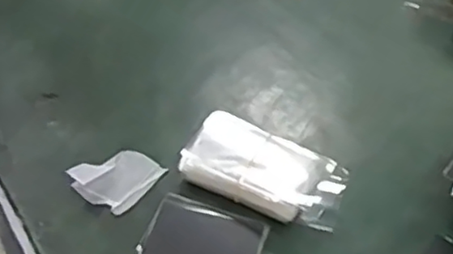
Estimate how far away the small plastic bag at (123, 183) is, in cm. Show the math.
Opposite edges: (135, 151), (87, 201)
Physical span ≈ 5.9 cm
Span in the image = sqrt((135 - 87)^2 + (201 - 151)^2) = 69 px
Focal length ≈ 640 px
Depth = focal length * physical span / span in the image = 640 * 5.9 / 69 = 54.7 cm
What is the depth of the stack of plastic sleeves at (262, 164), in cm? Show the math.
Opposite edges: (188, 143), (338, 208)
Physical span ≈ 13.5 cm
Span in the image = sqrt((338 - 188)^2 + (208 - 143)^2) = 163 px
Depth = focal length * physical span / span in the image = 640 * 13.5 / 163 = 53.0 cm
